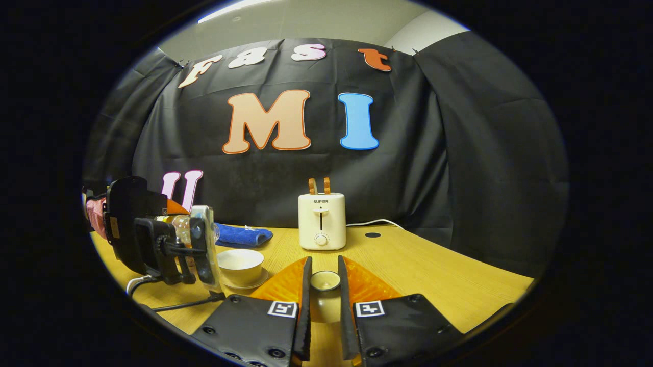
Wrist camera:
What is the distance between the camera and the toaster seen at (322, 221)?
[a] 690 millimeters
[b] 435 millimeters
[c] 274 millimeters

[b]

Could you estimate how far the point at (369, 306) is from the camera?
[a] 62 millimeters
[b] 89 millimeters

[a]

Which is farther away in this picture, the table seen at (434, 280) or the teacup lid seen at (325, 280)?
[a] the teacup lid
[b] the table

[b]

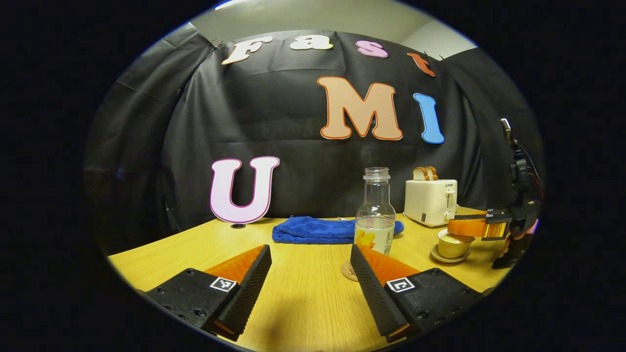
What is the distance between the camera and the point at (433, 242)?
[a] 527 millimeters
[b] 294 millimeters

[b]

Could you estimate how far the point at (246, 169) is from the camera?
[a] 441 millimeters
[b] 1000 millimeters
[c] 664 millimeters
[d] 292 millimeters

[c]

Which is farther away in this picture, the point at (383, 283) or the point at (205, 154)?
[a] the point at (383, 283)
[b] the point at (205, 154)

[b]

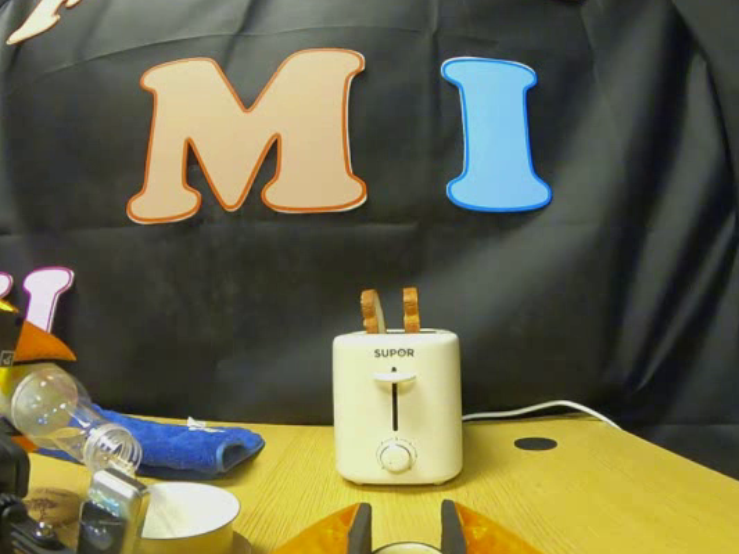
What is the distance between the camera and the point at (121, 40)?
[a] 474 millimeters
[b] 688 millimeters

[b]

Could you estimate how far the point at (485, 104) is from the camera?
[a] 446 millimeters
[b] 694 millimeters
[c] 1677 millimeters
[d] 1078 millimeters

[b]

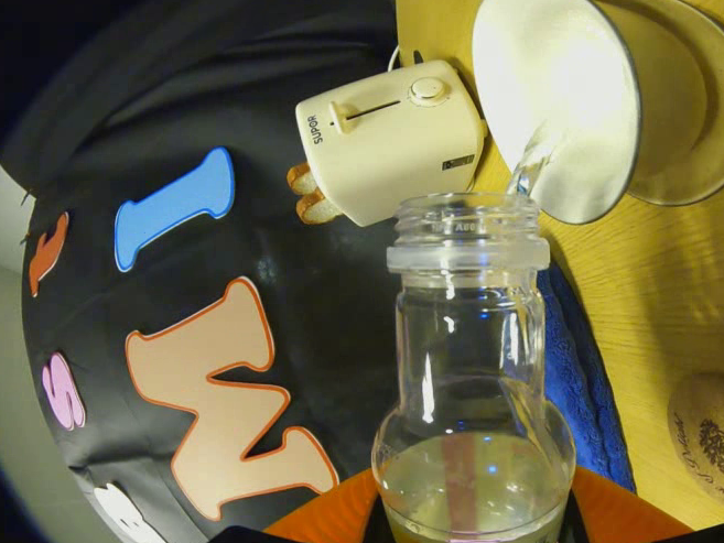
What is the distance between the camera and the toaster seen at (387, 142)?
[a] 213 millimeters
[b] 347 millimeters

[b]

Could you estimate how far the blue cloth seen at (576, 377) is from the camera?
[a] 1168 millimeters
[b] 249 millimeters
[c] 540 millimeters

[b]

